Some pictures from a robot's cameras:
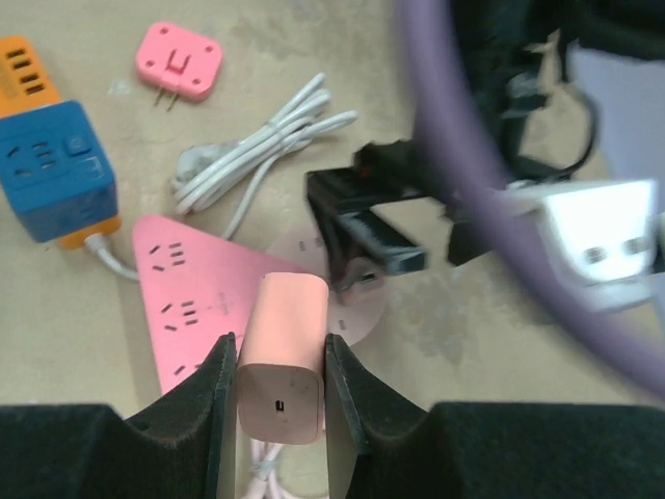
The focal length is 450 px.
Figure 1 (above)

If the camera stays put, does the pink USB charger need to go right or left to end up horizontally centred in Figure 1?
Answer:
right
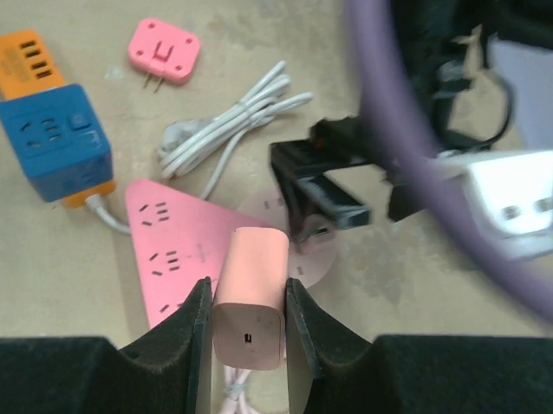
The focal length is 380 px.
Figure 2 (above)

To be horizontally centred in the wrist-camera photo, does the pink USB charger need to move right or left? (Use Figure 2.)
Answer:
right
